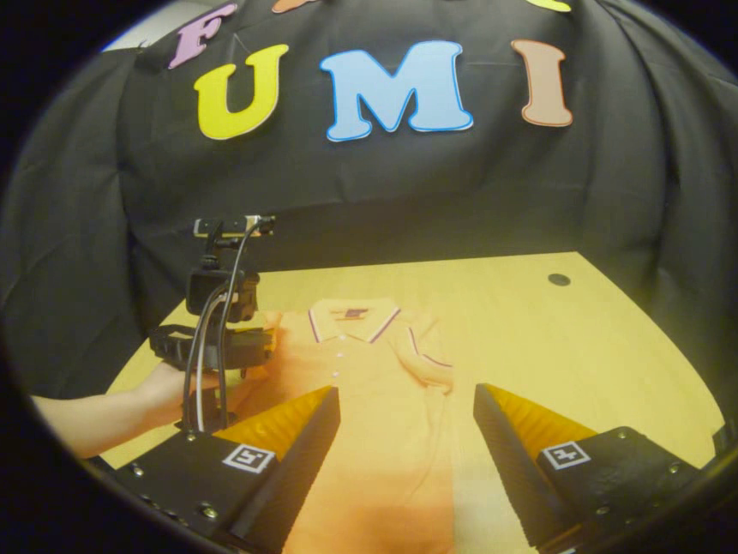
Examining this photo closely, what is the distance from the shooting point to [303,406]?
124 mm

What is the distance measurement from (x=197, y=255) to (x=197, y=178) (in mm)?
269

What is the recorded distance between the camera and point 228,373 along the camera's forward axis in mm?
411

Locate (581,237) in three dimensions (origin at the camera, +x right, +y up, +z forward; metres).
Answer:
(0.587, 0.125, 0.589)

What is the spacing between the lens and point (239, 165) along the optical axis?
2.066ft

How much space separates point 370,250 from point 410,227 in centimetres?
12.2

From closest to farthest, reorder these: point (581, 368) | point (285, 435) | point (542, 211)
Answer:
point (285, 435) < point (581, 368) < point (542, 211)

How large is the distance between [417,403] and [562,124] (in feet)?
2.483

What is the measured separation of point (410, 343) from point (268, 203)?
1.785ft

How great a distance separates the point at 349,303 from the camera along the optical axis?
54.2cm

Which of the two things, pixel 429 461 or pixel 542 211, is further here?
pixel 542 211

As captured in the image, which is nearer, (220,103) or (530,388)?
(530,388)

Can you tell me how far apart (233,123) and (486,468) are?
946 mm

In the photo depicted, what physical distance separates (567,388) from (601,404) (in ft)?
0.215

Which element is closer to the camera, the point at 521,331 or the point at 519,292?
the point at 521,331

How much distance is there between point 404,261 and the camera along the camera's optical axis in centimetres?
70.6

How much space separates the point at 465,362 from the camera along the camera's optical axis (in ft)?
1.252

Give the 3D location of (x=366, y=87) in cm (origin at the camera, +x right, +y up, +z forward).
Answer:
(-2.6, 50.4, 50.2)

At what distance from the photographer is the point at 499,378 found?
339mm

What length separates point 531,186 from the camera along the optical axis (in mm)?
558

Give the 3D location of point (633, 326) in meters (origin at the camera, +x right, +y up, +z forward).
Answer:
(0.501, -0.113, 0.333)

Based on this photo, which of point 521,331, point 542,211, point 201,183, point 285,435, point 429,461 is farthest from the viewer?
point 201,183

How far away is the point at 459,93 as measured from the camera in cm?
47.3
